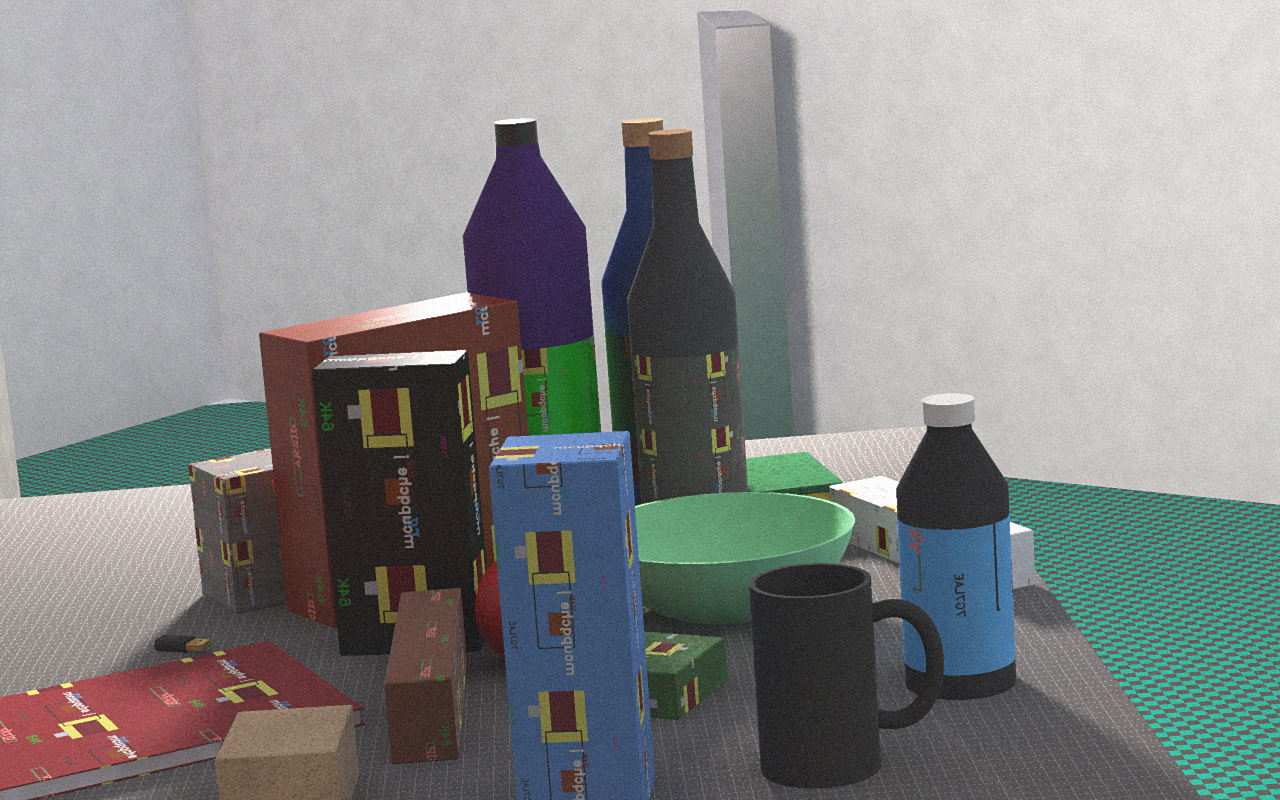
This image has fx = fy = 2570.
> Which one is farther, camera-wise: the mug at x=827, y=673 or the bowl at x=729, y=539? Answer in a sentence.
Between the mug at x=827, y=673 and the bowl at x=729, y=539, the object deeper in the scene is the bowl.
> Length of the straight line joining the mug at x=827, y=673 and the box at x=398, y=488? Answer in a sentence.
A straight line from the mug at x=827, y=673 to the box at x=398, y=488 would be 0.38 m long.
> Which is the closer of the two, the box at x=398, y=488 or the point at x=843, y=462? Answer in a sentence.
Measured from the camera, the closer of the box at x=398, y=488 and the point at x=843, y=462 is the box at x=398, y=488.
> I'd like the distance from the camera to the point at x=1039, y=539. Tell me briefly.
The point at x=1039, y=539 is at a depth of 4.47 m.
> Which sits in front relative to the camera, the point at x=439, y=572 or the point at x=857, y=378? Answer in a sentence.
Comparing the point at x=439, y=572 and the point at x=857, y=378, the smaller distance from the camera belongs to the point at x=439, y=572.
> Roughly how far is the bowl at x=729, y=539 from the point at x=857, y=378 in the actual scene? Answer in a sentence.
The distance of the bowl at x=729, y=539 from the point at x=857, y=378 is about 3.33 m.
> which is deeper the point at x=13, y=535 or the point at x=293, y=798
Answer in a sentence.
In this photo, of the point at x=13, y=535 and the point at x=293, y=798, the more distant one is the point at x=13, y=535.
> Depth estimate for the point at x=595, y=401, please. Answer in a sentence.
The range from the camera to the point at x=595, y=401 is 1.85 m.
